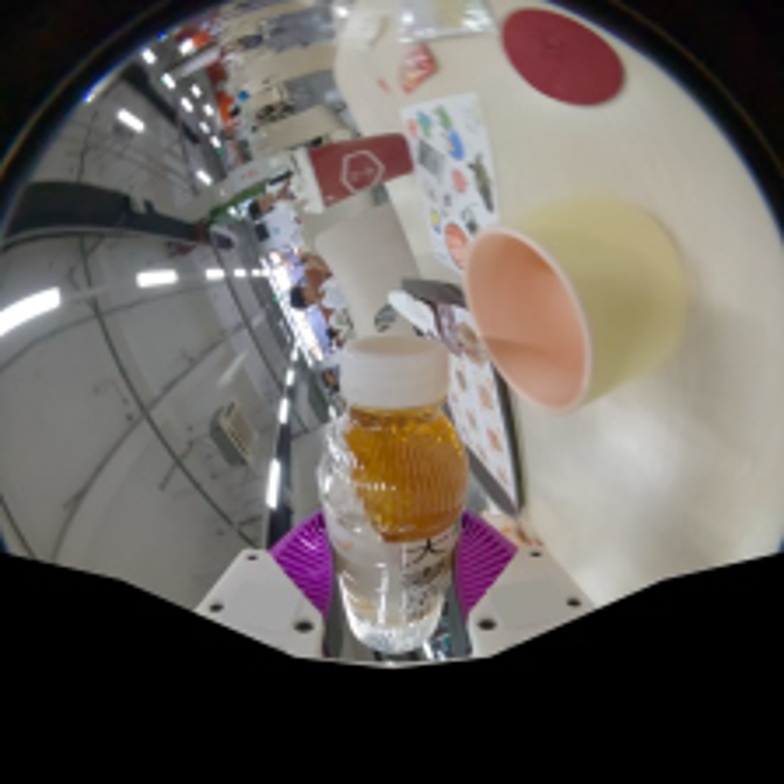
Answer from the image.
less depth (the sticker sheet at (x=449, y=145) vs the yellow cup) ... yellow cup
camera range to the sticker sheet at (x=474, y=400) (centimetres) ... 47.5
